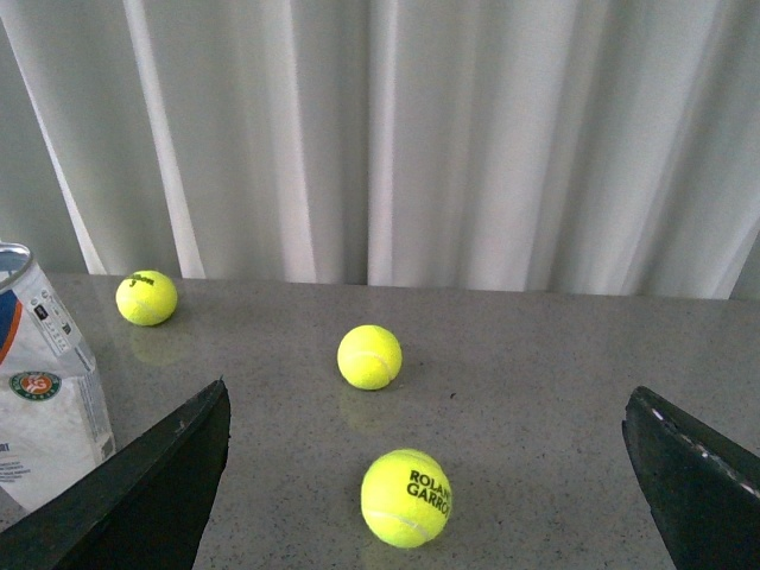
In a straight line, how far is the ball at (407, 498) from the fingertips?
26 cm away.
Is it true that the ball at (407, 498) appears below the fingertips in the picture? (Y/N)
Y.
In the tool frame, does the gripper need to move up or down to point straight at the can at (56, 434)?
It's down.
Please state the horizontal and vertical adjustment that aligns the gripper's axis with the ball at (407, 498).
Go 1 cm right and 22 cm down.
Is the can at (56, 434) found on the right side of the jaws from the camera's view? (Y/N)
N
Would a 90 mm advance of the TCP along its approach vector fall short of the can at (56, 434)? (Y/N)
Y
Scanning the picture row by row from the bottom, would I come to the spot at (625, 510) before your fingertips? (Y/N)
Y.
